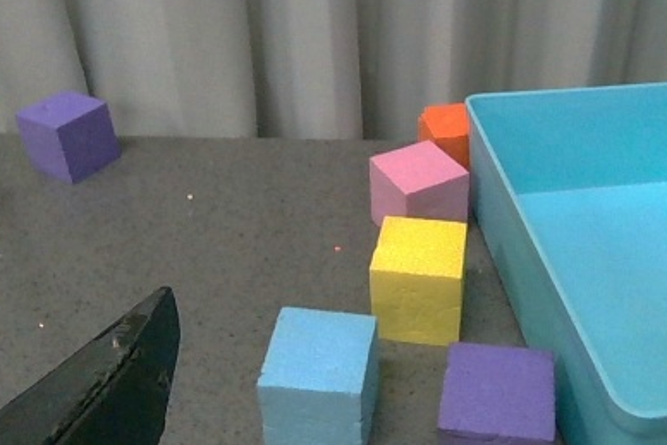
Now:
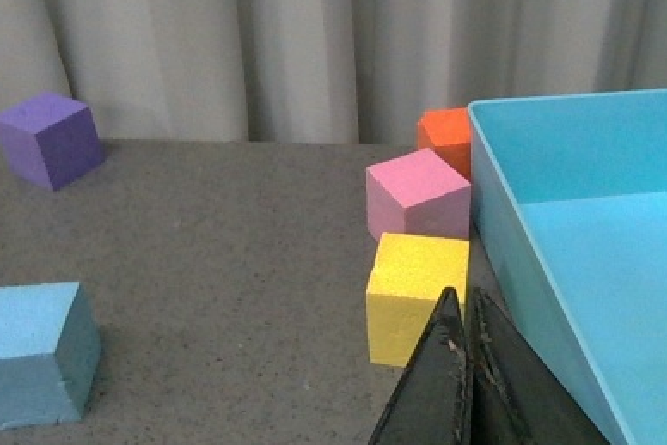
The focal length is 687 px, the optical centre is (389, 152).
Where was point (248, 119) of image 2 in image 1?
[257, 116]
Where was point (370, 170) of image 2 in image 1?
[373, 160]
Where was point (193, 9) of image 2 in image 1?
[205, 10]
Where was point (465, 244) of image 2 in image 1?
[462, 226]
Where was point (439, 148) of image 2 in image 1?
[439, 140]
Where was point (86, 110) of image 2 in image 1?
[104, 107]
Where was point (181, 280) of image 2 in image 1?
[195, 264]
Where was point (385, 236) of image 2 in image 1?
[388, 219]
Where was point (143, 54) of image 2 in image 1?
[157, 53]
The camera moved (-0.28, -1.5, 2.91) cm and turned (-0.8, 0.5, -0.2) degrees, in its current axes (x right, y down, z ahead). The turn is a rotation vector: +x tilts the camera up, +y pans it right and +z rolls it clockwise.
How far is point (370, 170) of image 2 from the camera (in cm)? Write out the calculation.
Same point in image 1: (373, 160)
Lens distortion: small
Without the rotation = (373, 160) rotated by (0.8, -0.5, 0.2) degrees = (367, 150)
Parallax in y = 150 − 170 = -20 px
Pixels from centre = 150 − 152 = -2 px
Depth = (focal length × move down − pixels from centre × move ahead) / parallax = (687 × (-1.5) − (-2) × 2.91) / (-20) = (-1030.5 − (-5.82)) / (-20) = -1024.68 / (-20) = 51.2 cm
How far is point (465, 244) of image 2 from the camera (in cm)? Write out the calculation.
Same point in image 1: (462, 226)
Lens distortion: small
Without the rotation = (462, 226) rotated by (0.8, -0.5, 0.2) degrees = (456, 216)
Parallax in y = 216 − 244 = -28 px
Pixels from centre = 216 − 152 = 64 px
Depth = (focal length × move down − pixels from centre × move ahead) / parallax = (687 × (-1.5) − 64 × 2.91) / (-28) = (-1030.5 − 186.24) / (-28) = -1216.74 / (-28) = 43.5 cm
